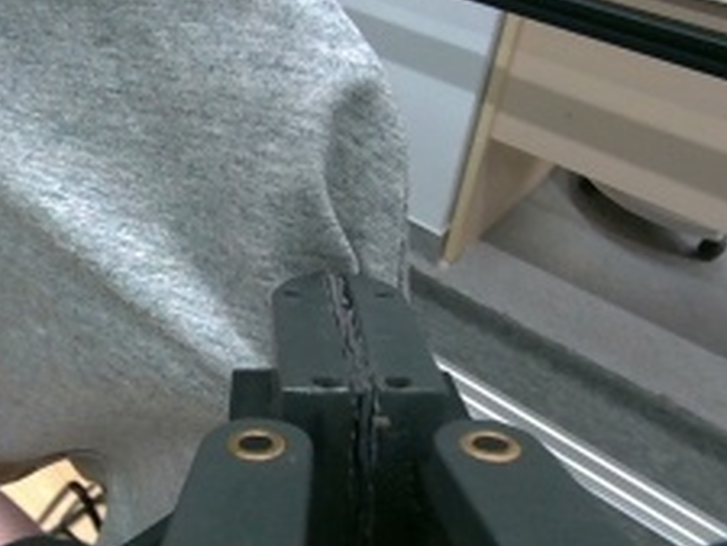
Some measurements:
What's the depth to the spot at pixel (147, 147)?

About 0.127 metres

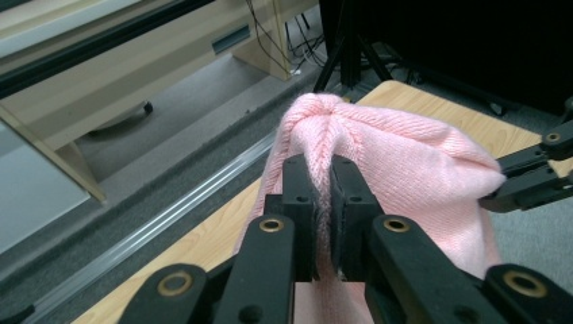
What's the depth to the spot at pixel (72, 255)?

About 1.168 metres

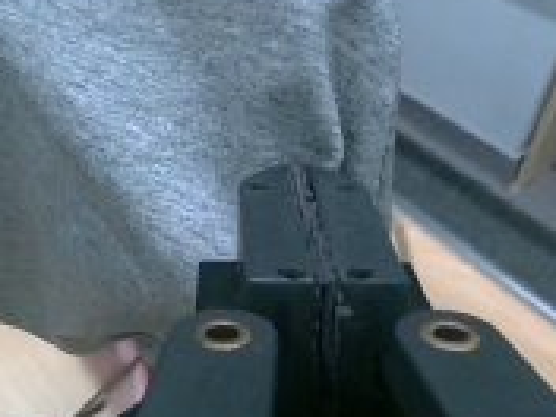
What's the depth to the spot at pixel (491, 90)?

About 1.580 metres

